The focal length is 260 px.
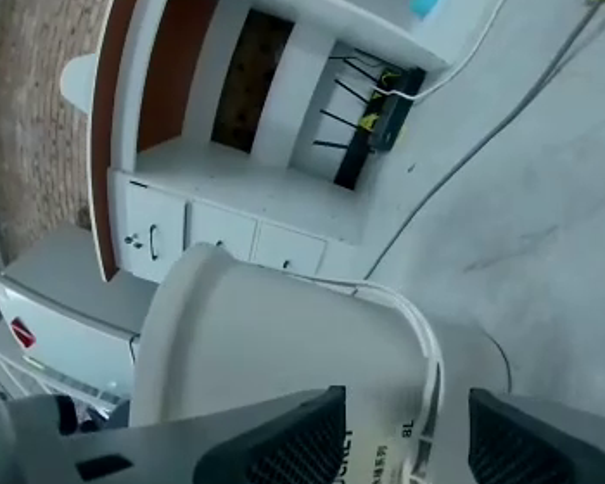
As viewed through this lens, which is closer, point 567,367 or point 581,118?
point 567,367

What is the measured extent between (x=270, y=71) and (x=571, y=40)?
41.37 inches

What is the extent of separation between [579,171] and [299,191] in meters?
0.832

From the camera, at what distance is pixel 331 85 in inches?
36.72

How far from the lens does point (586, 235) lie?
104 mm

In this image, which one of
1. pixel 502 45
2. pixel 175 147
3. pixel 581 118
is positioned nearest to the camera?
pixel 581 118

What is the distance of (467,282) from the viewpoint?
22.4cm

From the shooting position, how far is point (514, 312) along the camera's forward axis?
6.02 inches

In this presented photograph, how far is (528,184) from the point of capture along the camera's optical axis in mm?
173

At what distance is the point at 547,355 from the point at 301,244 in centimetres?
63.9

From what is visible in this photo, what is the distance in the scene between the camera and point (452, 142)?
13.73 inches

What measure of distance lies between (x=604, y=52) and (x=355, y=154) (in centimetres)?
97.3

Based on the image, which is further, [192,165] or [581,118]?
[192,165]

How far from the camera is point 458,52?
41.9 centimetres

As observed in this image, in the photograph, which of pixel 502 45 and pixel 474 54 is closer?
pixel 502 45

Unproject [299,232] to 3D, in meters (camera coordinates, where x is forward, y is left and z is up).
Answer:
(0.710, 0.008, 0.025)

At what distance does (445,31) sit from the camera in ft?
1.351

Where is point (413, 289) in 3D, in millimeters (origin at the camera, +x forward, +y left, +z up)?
(337, -153, -67)

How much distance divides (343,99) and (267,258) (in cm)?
66.8

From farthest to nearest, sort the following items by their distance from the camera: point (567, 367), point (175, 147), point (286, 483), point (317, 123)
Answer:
point (317, 123) → point (175, 147) → point (567, 367) → point (286, 483)

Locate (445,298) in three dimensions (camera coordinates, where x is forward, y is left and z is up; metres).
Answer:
(0.255, -0.156, -0.063)

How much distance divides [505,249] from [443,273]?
0.098m

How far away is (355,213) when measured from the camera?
888mm
